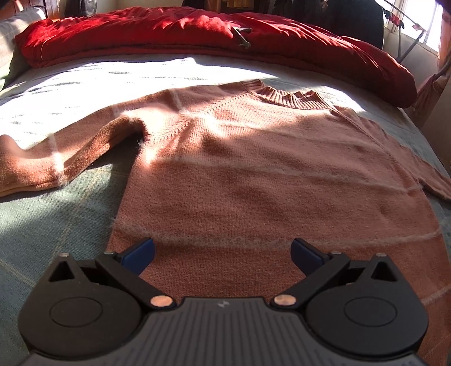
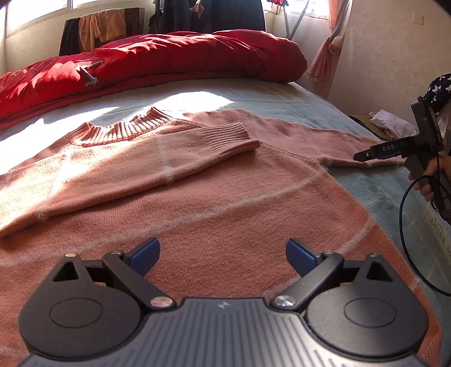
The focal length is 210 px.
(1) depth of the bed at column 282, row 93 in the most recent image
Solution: Roughly 58.4 cm.
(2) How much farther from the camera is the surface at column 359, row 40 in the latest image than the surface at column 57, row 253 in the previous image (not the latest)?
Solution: 93.5 cm.
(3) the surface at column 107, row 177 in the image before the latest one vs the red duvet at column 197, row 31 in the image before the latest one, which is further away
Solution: The red duvet at column 197, row 31 in the image before the latest one.
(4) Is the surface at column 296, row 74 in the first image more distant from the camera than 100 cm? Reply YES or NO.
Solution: NO.
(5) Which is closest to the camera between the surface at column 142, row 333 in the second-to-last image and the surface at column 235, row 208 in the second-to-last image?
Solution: The surface at column 142, row 333 in the second-to-last image.
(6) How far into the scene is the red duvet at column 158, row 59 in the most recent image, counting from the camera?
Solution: Roughly 49.3 cm.
